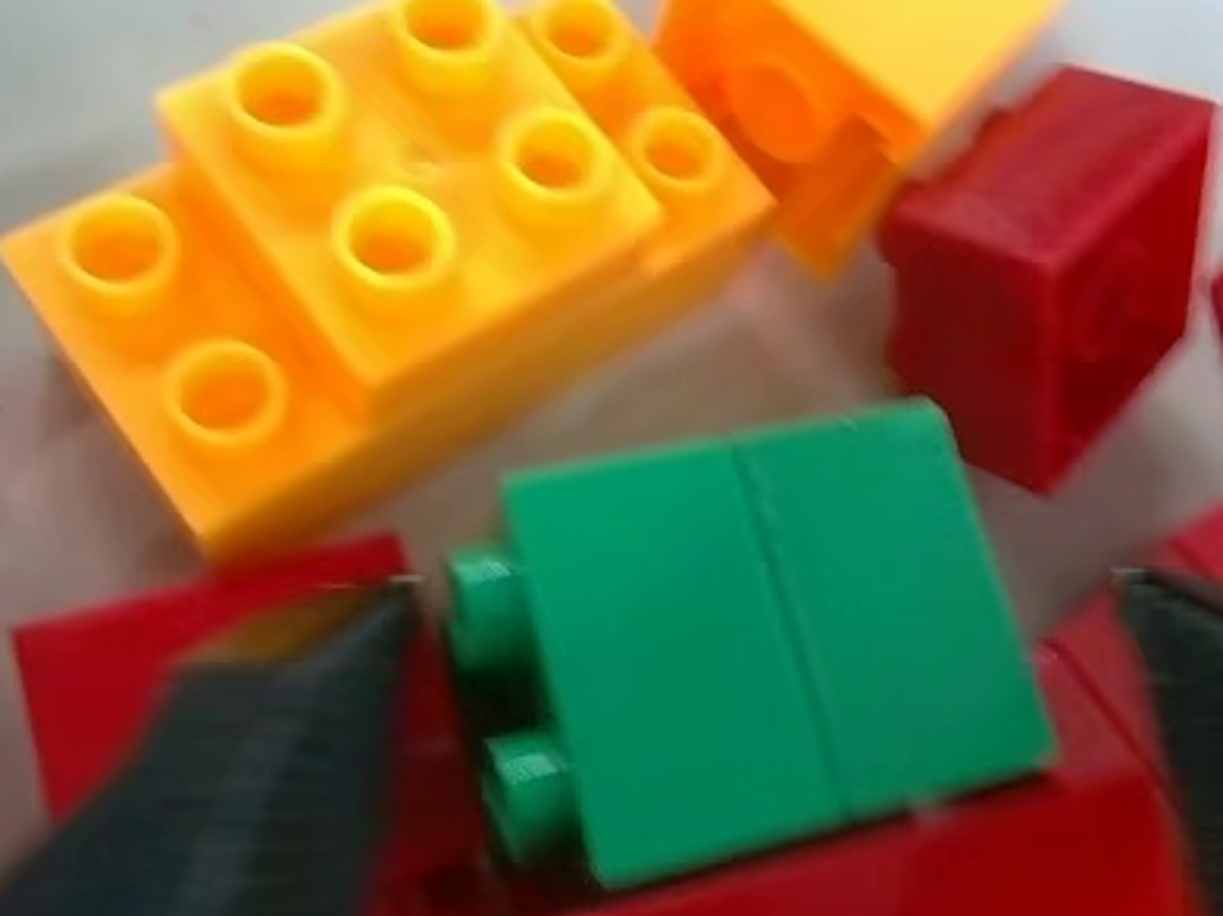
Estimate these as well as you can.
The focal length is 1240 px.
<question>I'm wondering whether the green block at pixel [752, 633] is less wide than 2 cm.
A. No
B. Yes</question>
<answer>A.</answer>
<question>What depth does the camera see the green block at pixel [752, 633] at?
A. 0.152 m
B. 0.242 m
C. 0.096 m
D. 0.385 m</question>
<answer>C.</answer>
